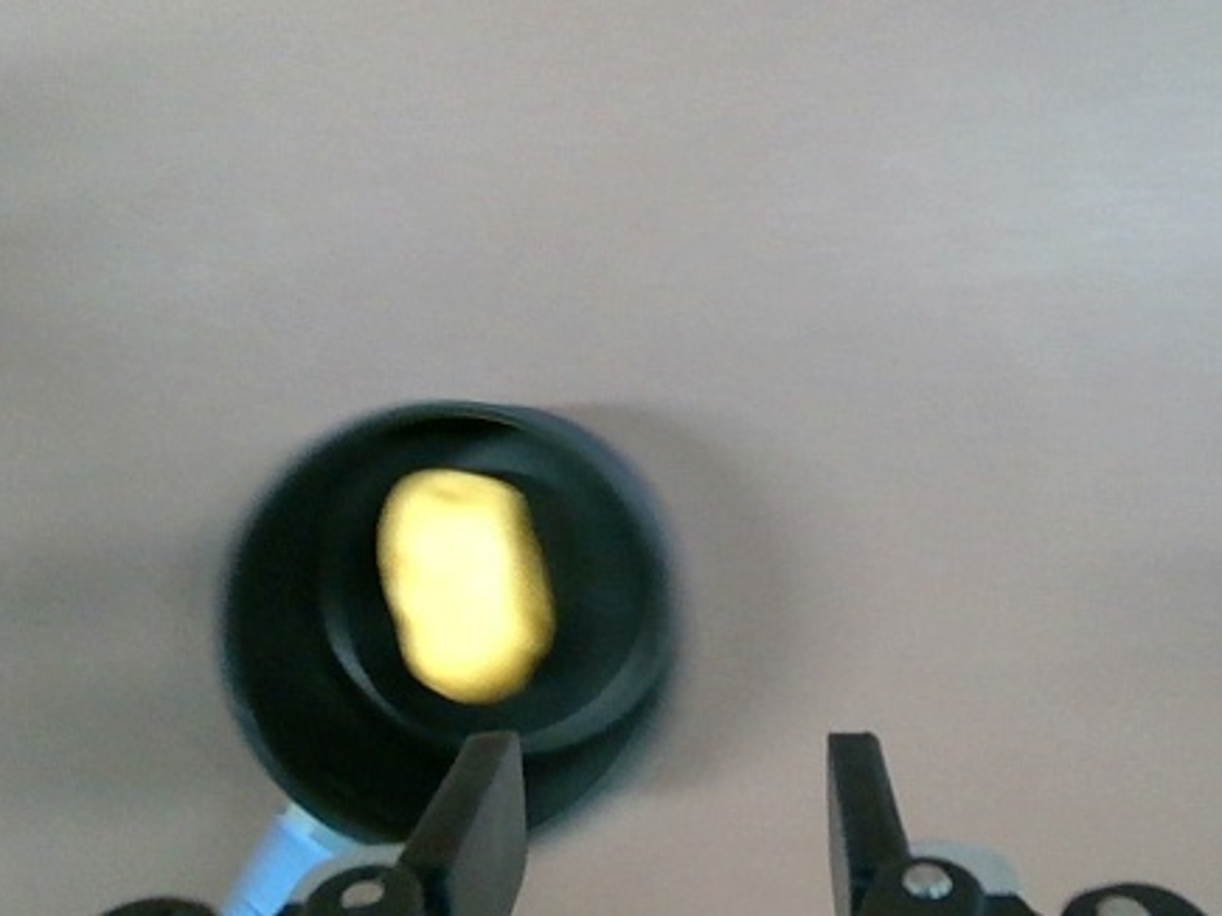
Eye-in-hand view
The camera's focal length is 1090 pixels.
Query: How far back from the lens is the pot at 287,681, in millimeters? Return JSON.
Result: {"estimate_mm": 419}
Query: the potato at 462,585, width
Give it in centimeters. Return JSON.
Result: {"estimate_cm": 6.3}
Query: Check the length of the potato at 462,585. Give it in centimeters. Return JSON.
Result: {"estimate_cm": 9.8}
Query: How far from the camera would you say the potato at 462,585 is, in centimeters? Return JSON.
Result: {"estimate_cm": 42.1}
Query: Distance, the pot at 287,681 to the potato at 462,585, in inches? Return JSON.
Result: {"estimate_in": 3.0}
